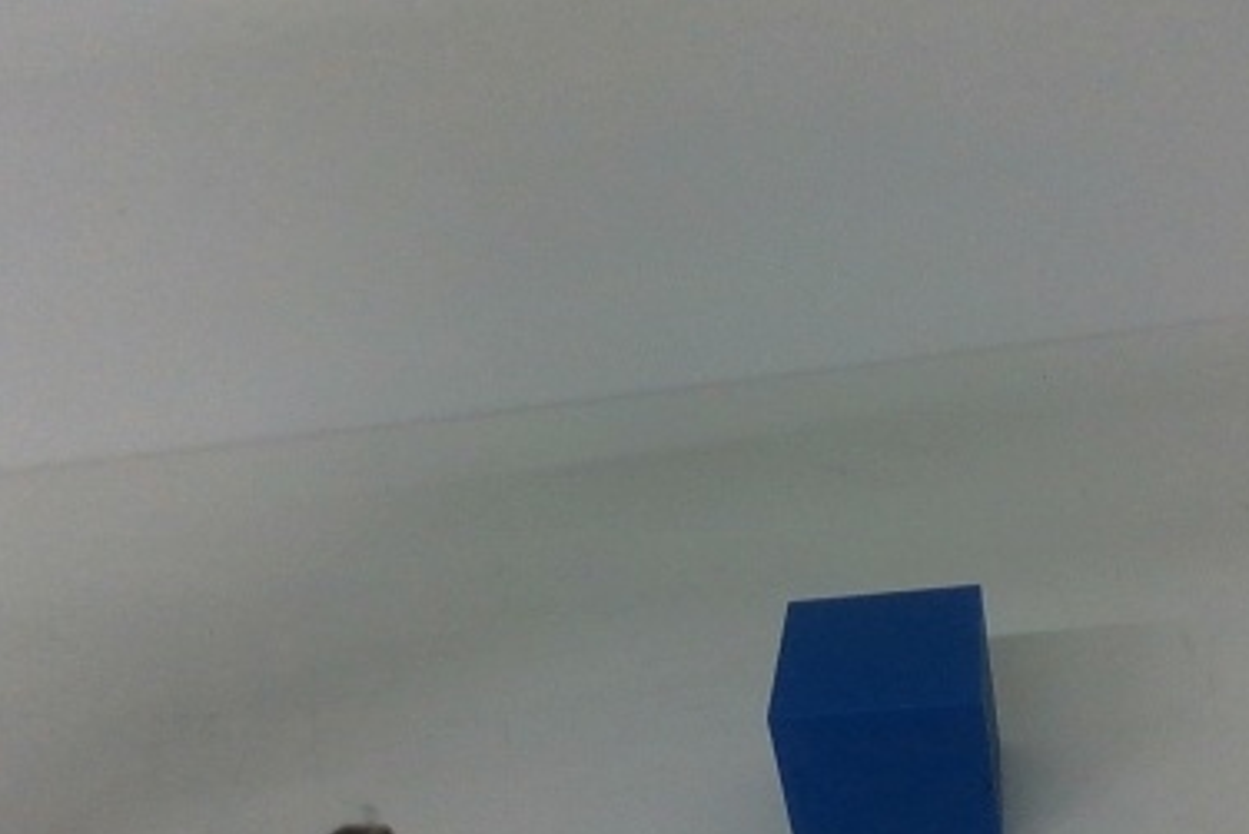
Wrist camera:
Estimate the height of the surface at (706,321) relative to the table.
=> 2.2 centimetres.
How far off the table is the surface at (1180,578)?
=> 0.0 centimetres.
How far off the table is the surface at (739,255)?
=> 5.0 centimetres.
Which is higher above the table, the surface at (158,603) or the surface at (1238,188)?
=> The surface at (1238,188).
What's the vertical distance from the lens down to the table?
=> 26.0 centimetres.
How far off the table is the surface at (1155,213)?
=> 4.6 centimetres.
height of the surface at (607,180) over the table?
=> 8.8 centimetres.
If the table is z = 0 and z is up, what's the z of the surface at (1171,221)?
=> 4.2 centimetres.
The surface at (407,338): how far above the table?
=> 2.9 centimetres.
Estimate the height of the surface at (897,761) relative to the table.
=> 4.1 centimetres.
